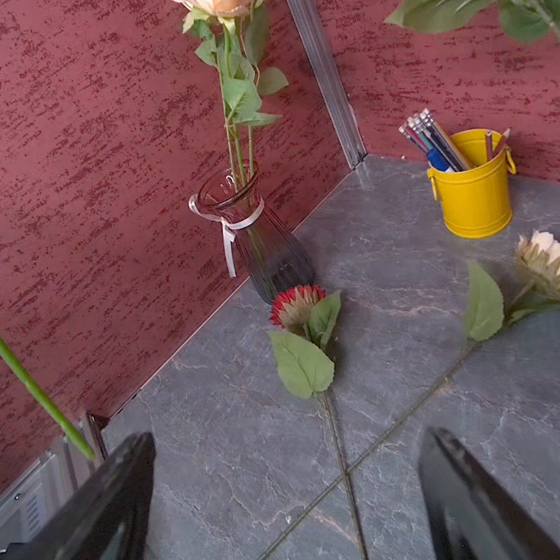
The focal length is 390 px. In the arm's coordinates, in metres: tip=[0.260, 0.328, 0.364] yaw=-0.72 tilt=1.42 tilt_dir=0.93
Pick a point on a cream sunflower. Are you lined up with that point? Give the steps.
Cream sunflower: at (555, 268)
Where the gripper would land if it went straight down: below the picture
Offset right in the picture ~ 0.186 m
Offset up in the picture ~ 0.272 m
Picture right, in the arm's axes = (cos(yaw), sin(yaw)) = (cos(-0.72), sin(-0.72)) = (0.752, -0.659)
Picture up, in the arm's axes = (-sin(yaw), cos(yaw)) = (0.659, 0.752)
Move = offset right * picture right + offset up * picture up = 0.186 * (0.752, -0.659) + 0.272 * (0.659, 0.752) = (0.319, 0.082) m
New position = tip + move = (0.260, 0.328) + (0.319, 0.082) = (0.579, 0.410) m
Distance to move = sqrt(0.319**2 + 0.082**2) = 0.329 m
Lined up (within 0.02 m)? 0.329 >= 0.02, so no
